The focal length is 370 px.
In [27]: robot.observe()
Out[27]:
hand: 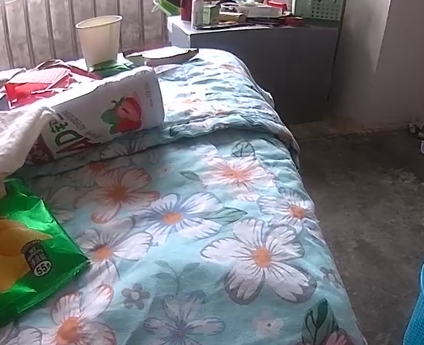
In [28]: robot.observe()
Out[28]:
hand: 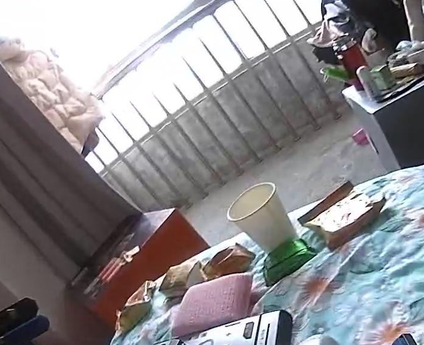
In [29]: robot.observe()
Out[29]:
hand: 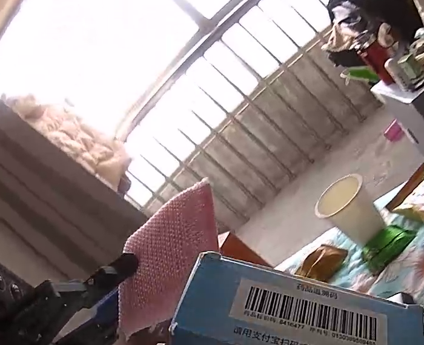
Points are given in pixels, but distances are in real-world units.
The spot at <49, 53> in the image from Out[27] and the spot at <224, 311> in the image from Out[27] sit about 255 cm from each other.
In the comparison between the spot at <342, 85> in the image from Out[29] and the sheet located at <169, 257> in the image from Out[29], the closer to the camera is the sheet located at <169, 257> in the image from Out[29].
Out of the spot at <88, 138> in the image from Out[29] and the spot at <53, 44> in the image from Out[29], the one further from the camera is the spot at <53, 44> in the image from Out[29].
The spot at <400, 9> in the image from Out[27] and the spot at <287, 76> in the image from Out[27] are 50 cm apart.
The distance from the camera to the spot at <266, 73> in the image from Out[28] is 231 cm.
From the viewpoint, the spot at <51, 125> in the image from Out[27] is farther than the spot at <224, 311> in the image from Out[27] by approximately 13 cm.
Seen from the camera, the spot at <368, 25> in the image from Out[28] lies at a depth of 130 cm.
